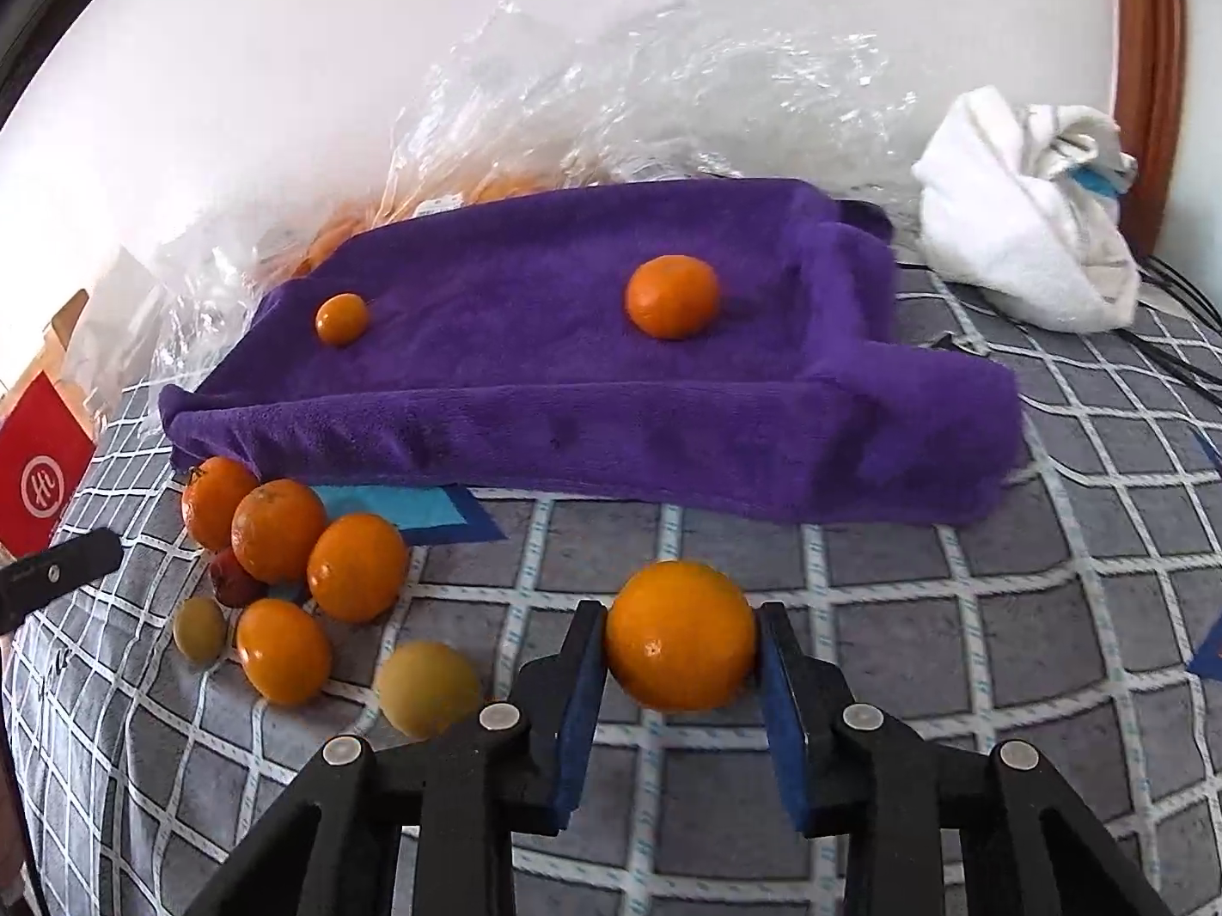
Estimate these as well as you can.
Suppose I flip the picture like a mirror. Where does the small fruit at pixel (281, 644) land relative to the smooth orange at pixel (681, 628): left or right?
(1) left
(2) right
(2) right
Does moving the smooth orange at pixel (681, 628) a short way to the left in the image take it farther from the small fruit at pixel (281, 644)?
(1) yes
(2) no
(2) no
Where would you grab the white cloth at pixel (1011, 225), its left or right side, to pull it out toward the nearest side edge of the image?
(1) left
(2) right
(2) right
